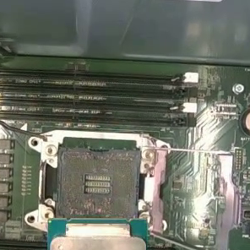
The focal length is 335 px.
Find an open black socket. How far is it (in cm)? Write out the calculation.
Pixel: (97, 182)
Edge pixels: (56, 181), (138, 184)
Size in the image = √((138 − 56)² + (184 − 181)²) = 82 px
Real size ≈ 5.9 cm
Distance from the camera = focal length × real size / size in the image = 335 × 5.9 / 82 = 24.1 cm
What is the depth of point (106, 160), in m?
0.243
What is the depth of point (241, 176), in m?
0.245
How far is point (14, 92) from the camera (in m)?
0.245
